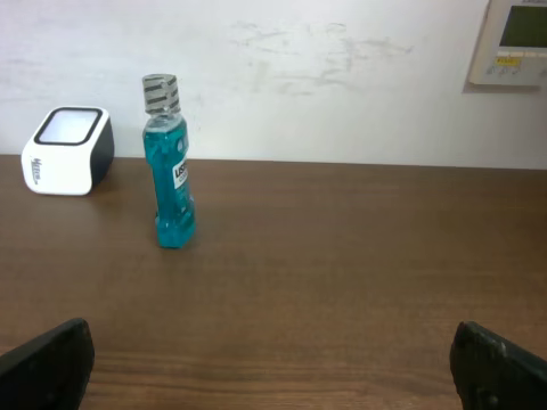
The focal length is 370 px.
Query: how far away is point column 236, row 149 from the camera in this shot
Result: About 24.5 inches.
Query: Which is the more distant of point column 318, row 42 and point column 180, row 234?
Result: Point column 318, row 42.
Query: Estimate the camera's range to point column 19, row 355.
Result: About 2.8 inches.
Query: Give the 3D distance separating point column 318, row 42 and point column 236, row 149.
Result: About 8.3 inches.
